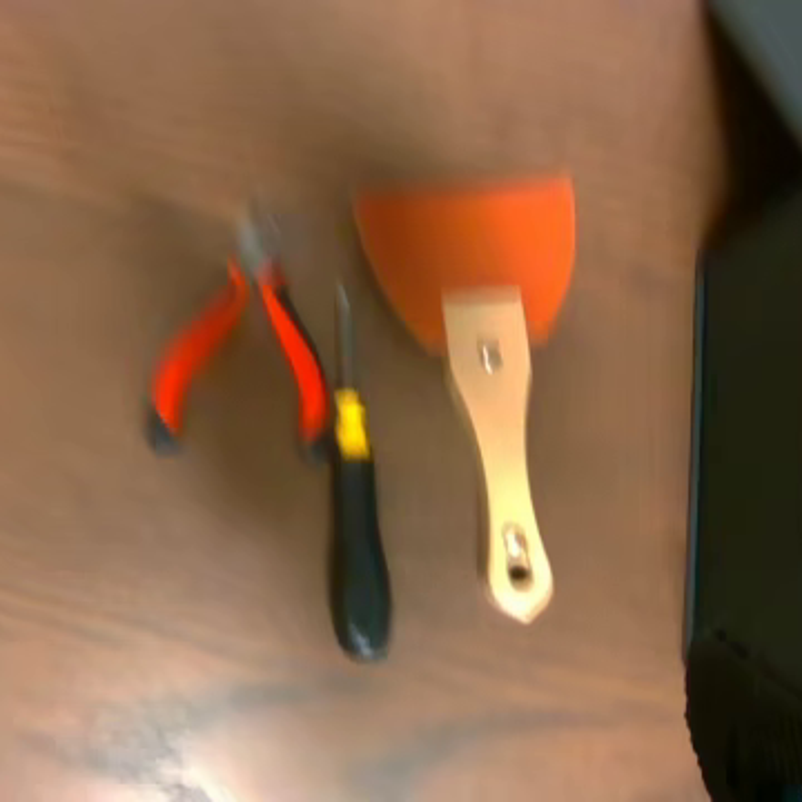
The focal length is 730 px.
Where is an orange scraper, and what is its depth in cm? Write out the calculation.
Location: (471, 246)
Endpoints: (462, 188), (494, 604)
Span in pixels = √((494 - 462)² + (604 - 188)²) = 417 px
Physical span ≈ 17.5 cm
Distance = focal length × physical span / span in pixels = 730 × 17.5 / 417 = 30.6 cm
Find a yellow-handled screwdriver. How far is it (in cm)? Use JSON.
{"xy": [362, 600], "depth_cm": 26.7}
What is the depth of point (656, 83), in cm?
34.9
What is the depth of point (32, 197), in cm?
31.3
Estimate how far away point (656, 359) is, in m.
0.317
